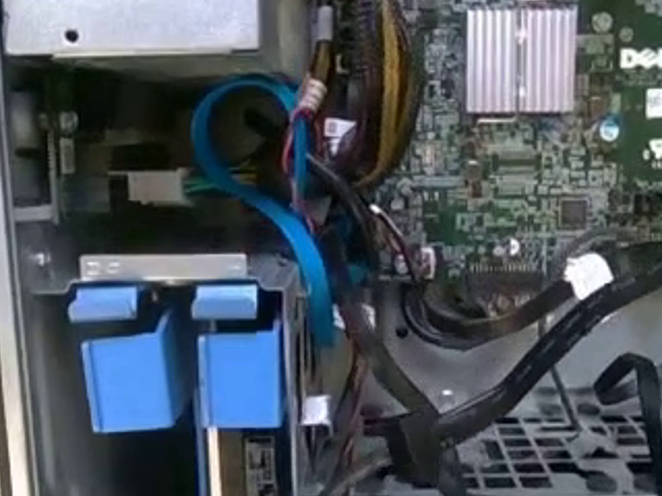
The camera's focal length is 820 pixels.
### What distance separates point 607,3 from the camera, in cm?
32.8 centimetres

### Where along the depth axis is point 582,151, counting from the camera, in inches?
13.2 inches

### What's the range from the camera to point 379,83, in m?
0.262 metres

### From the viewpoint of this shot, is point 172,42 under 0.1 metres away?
nope

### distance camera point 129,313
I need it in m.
0.211 metres

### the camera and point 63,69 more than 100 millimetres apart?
yep

